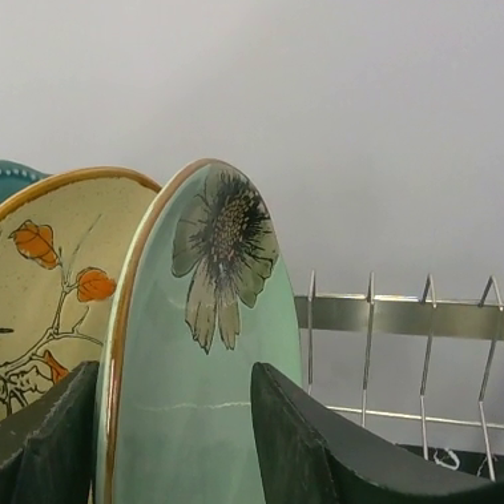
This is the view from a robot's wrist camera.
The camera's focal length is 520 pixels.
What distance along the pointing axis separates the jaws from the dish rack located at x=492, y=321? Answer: Approx. 9.2 cm
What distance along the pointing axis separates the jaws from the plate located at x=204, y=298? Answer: Approx. 3.3 cm
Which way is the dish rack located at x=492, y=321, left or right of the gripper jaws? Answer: Right
